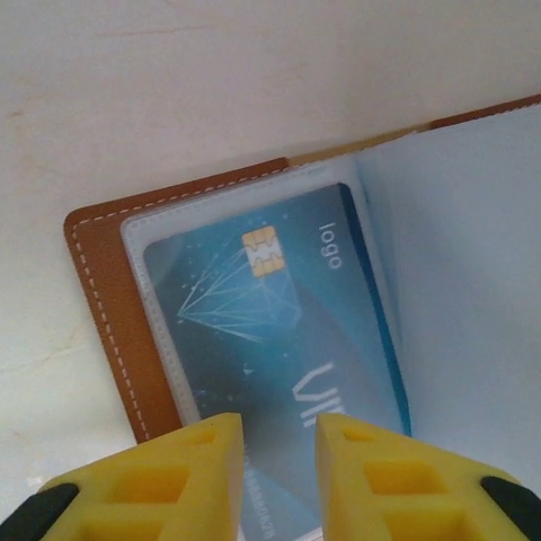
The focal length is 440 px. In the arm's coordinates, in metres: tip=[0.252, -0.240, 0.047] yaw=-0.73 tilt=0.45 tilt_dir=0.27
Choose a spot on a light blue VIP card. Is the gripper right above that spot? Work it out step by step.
Light blue VIP card: pixel (267, 295)
Spot straight below the gripper: (259, 400)
Error right in the picture ≈ 0.003 m
Error up in the picture ≈ 0.027 m
Picture right, in the arm's axes = (cos(yaw), sin(yaw)) = (cos(-0.73), sin(-0.73)) = (0.745, -0.667)
Picture up, in the arm's axes = (-sin(yaw), cos(yaw)) = (0.667, 0.745)
Move = error right * picture right + error up * picture up = 0.003 * (0.745, -0.667) + 0.027 * (0.667, 0.745) = (0.020, 0.018) m
Goal = tip + move = (0.252, -0.240) + (0.020, 0.018) = (0.272, -0.222) m
Length of the move = sqrt(0.020^2 + 0.018^2) = 0.027 m
Lined up (within 0.02 m)? 0.027 >= 0.02, so no
